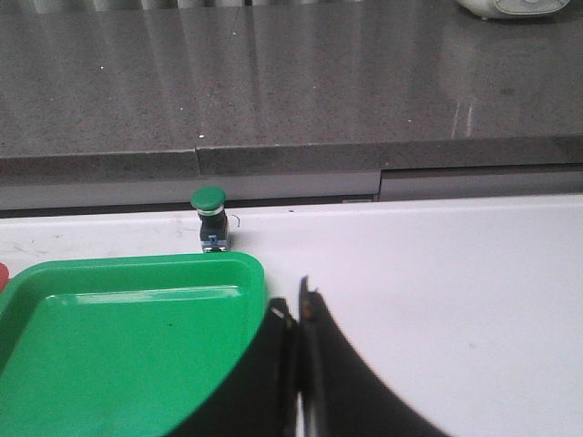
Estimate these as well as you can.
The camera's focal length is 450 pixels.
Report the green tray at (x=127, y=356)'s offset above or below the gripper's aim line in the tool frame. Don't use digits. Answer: twenty centimetres down
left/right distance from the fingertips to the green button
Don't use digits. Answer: nine centimetres left
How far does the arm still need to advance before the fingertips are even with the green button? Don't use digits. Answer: thirty-six centimetres
